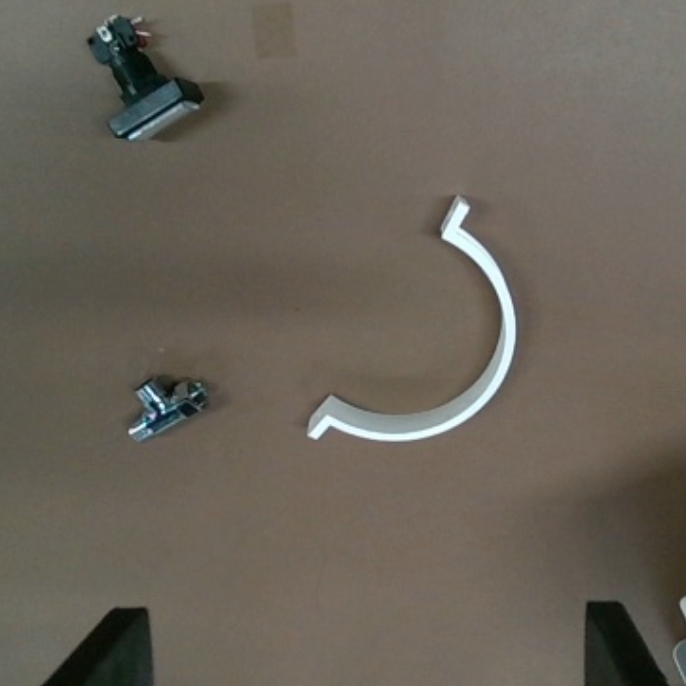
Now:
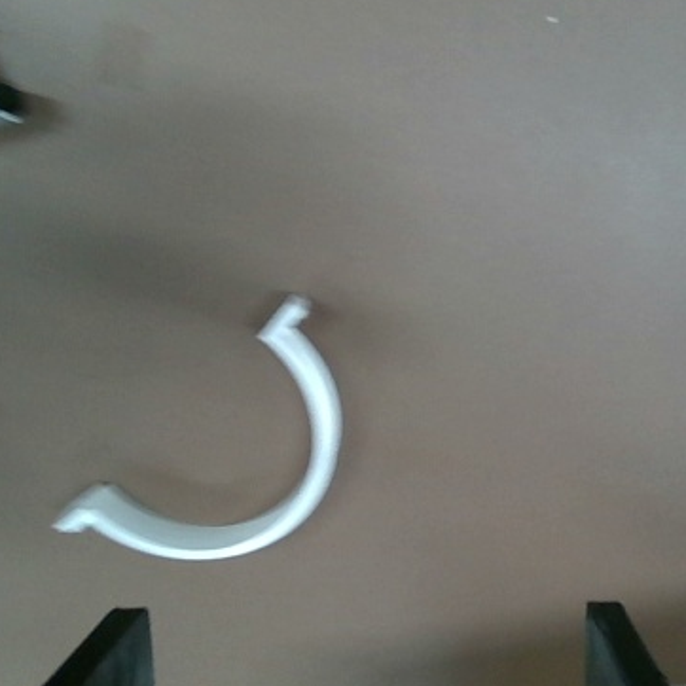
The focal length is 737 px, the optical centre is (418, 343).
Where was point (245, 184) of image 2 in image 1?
[396, 112]
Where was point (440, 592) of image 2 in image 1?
[625, 422]
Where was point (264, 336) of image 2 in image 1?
[443, 236]
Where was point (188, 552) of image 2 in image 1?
[412, 434]
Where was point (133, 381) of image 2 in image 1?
[337, 303]
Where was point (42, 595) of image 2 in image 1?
[299, 498]
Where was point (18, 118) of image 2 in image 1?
[200, 105]
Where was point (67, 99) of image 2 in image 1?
[236, 79]
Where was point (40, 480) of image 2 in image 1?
[279, 403]
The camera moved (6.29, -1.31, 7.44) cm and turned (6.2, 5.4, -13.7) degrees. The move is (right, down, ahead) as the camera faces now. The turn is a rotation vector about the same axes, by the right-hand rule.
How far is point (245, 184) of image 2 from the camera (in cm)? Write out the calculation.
Match in image 1: (396, 112)
Lens distortion: small
Without the rotation = (396, 112) rotated by (-6.2, -5.4, 13.7) degrees = (373, 189)
Shift in x = 373 - 245 = 128 px
Pixels from centre = 373 - 418 = -45 px
Depth = (focal length * move right - pixels from centre * move ahead) / shift = (737 * 6.29 - (-45) * 7.44) / 128 = (4635.73 - (-334.8)) / 128 = 4970.53 / 128 = 38.8 cm
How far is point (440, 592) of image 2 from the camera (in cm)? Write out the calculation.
Match in image 1: (625, 422)
Lens distortion: small
Without the rotation = (625, 422) rotated by (-6.2, -5.4, 13.7) degrees = (522, 540)
Shift in x = 522 - 440 = 82 px
Pixels from centre = 522 - 418 = 104 px
Depth = (focal length * move right - pixels from centre * move ahead) / shift = (737 * 6.29 - 104 * 7.44) / 82 = (4635.73 - 773.76) / 82 = 3861.97 / 82 = 47.1 cm
